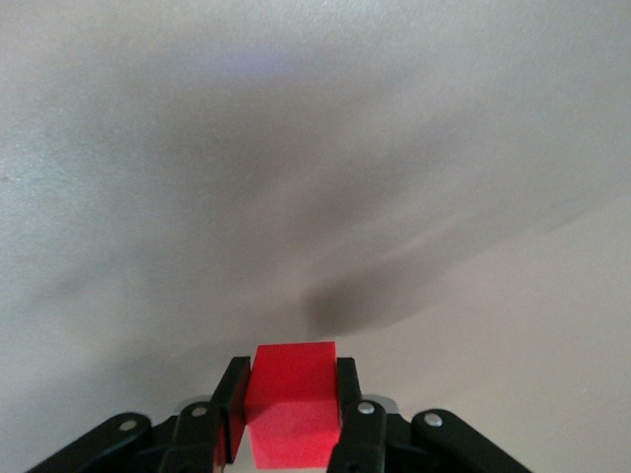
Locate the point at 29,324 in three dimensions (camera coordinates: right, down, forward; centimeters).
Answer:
(-14.6, 4.4, 19.1)

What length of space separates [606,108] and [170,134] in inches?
7.29

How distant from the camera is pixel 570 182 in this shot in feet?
0.583

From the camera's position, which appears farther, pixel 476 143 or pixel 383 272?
pixel 383 272

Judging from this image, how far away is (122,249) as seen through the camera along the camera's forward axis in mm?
176

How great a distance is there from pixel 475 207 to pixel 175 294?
15.2 cm

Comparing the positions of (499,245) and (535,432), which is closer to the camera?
(499,245)

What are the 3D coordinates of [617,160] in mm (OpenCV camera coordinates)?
(138, -36, 174)

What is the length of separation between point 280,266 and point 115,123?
0.093 m

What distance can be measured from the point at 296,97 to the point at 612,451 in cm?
33.6

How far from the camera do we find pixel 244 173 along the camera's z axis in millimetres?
164

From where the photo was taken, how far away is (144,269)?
0.182m

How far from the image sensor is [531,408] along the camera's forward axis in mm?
251

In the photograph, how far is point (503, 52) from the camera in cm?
14.9

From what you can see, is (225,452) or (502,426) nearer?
(225,452)

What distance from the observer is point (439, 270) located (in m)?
0.194

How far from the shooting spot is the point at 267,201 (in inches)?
6.73
